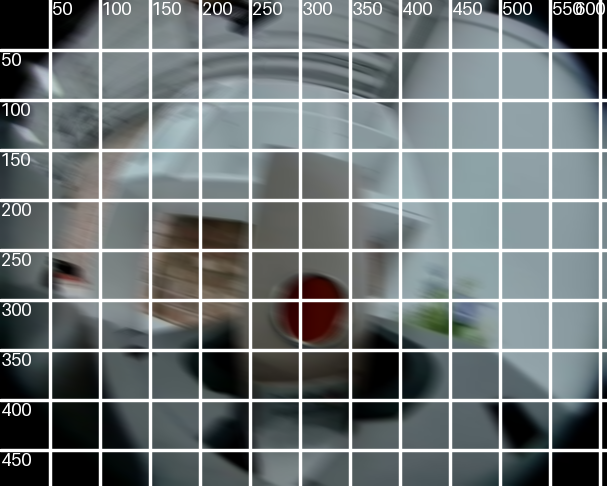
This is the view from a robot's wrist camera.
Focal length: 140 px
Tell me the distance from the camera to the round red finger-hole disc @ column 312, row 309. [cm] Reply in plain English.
It's about 7 cm away.
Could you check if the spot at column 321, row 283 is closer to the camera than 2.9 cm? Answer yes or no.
No.
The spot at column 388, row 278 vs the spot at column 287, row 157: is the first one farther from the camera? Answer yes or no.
Yes.
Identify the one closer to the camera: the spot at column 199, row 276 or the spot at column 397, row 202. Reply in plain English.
Going with the spot at column 397, row 202.
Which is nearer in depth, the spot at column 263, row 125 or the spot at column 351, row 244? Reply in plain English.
That's the spot at column 351, row 244.
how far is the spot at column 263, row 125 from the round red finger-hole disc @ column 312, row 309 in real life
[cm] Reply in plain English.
My estimate is 61 cm.
